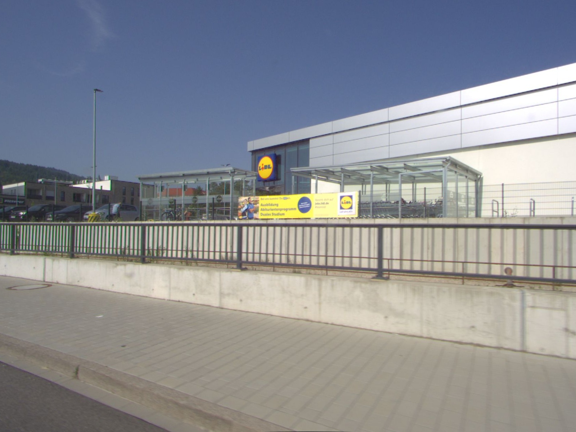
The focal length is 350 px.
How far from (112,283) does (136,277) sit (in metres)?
0.73

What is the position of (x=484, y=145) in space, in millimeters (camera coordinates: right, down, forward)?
(10049, -3458, 17618)

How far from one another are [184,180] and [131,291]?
42.3 feet

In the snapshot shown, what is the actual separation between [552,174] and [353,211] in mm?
9759

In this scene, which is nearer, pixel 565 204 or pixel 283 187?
pixel 565 204

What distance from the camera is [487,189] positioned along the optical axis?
57.6 ft

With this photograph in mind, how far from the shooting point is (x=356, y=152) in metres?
22.8

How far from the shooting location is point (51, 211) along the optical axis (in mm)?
23733

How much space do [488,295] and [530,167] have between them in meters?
10.8

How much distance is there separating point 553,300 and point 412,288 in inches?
129

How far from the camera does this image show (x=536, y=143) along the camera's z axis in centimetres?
1619

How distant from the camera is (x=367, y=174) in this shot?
20.3 metres

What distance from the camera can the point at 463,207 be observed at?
1825cm

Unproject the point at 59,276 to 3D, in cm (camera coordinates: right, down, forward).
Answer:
(-528, 134, 845)

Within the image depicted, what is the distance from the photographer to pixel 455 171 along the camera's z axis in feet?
49.5

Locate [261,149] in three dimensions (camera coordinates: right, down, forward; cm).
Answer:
(-217, -526, 2917)

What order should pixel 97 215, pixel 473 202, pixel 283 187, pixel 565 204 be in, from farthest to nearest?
pixel 283 187 > pixel 97 215 > pixel 473 202 > pixel 565 204

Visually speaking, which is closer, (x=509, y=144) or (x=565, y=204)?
(x=565, y=204)

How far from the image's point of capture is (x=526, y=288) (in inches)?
374

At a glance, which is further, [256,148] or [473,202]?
[256,148]

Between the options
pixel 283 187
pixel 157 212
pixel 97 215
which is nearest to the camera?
pixel 157 212

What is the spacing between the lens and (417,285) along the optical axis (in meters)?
10.0

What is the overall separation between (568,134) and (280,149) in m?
18.3
